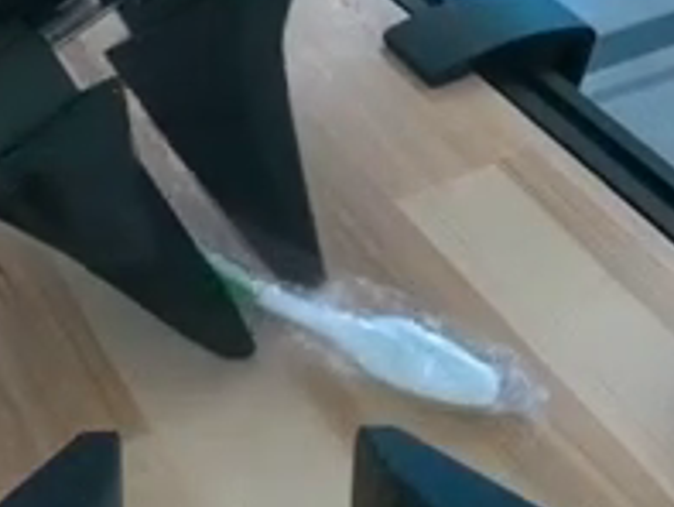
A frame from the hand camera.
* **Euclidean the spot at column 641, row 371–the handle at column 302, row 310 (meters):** 0.08
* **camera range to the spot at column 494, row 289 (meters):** 0.28
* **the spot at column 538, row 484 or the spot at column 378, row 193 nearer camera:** spot at column 538, row 484
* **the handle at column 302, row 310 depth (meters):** 0.26
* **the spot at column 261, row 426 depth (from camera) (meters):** 0.24
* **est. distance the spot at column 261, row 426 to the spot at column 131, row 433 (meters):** 0.03
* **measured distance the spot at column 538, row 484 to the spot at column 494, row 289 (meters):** 0.05
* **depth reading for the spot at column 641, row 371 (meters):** 0.26
